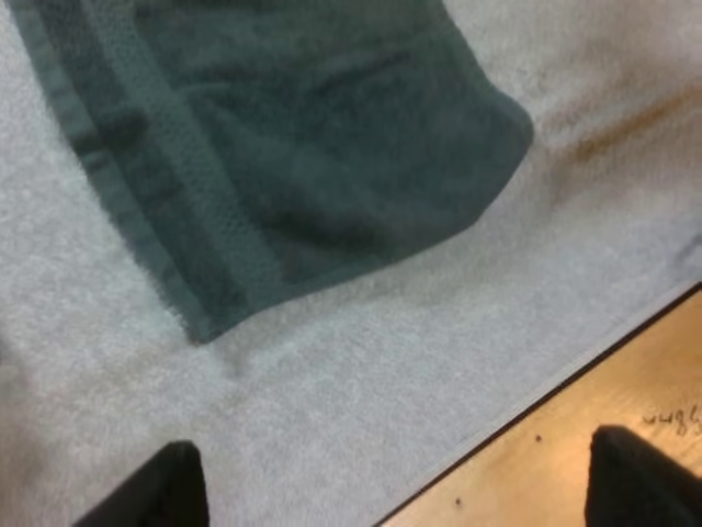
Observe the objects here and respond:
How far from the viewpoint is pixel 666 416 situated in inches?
14.83

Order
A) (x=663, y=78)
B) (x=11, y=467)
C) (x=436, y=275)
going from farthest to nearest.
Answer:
1. (x=663, y=78)
2. (x=436, y=275)
3. (x=11, y=467)

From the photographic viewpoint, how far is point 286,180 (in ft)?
1.272

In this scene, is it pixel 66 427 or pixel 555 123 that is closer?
pixel 66 427

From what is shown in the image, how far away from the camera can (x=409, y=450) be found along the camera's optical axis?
13.70 inches

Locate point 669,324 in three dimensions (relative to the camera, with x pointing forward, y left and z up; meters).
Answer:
(0.396, -0.179, -0.029)

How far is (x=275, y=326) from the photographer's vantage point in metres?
0.359

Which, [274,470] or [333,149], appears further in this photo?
[333,149]

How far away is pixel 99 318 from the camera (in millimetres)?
341

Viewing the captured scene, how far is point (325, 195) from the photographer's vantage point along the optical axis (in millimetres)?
391

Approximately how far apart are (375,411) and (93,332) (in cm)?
14.9

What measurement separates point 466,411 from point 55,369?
8.33 inches

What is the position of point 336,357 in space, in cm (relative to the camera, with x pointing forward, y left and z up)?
(35.5, 1.5, -4.3)

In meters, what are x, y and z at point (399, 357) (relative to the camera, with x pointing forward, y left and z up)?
(0.363, -0.019, -0.044)

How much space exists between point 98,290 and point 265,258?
88 millimetres

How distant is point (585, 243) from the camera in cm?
41.7

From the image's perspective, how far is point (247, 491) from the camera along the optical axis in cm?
32.9

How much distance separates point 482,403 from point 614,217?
156mm

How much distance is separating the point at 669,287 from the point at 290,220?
9.52 inches

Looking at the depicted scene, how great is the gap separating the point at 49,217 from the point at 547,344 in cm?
28.0

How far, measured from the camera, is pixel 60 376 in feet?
1.087

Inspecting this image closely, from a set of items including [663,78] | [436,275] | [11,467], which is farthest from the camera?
[663,78]

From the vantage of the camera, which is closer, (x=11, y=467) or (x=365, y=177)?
(x=11, y=467)
